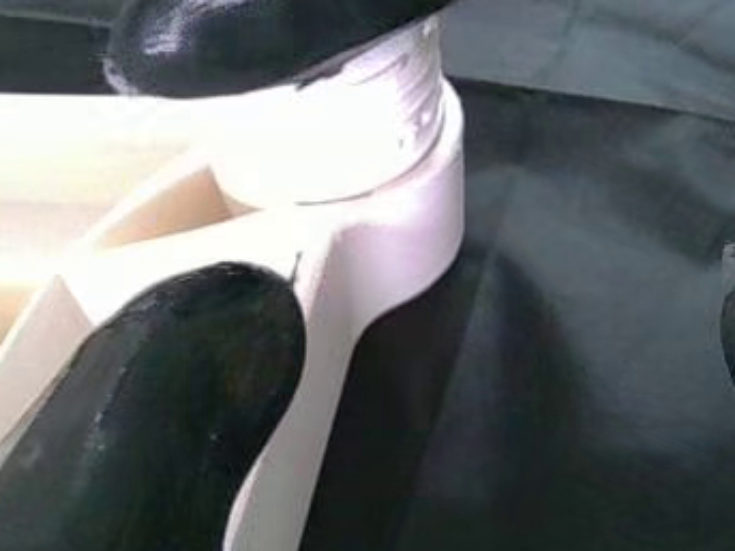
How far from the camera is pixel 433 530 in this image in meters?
0.210

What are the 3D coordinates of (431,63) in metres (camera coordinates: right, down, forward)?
(0.016, -0.053, 0.219)

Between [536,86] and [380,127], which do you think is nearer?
[380,127]

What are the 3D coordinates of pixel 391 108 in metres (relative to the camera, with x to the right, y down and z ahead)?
(0.006, -0.040, 0.213)

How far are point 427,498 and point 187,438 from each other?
0.493 ft

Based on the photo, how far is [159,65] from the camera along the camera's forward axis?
13.4cm

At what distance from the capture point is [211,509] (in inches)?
3.00

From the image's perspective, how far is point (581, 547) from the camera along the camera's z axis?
0.653 feet

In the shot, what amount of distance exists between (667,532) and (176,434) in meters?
0.157

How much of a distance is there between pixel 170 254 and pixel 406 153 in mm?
64

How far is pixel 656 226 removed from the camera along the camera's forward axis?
0.268 meters

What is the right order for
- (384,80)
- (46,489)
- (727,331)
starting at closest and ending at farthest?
(46,489)
(727,331)
(384,80)

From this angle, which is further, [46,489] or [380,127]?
[380,127]

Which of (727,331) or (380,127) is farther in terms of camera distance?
(380,127)

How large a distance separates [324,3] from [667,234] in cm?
16.7

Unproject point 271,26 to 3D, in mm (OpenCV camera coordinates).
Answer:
(-14, -37, 132)

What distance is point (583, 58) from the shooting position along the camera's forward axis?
1.083 feet

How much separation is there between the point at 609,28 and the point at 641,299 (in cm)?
14.1

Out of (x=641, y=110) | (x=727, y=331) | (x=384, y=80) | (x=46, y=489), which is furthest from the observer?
(x=641, y=110)

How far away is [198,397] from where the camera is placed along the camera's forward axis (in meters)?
0.078

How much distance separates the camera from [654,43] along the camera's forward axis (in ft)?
1.080

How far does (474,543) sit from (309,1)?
0.432 ft

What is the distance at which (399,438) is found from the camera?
0.752ft
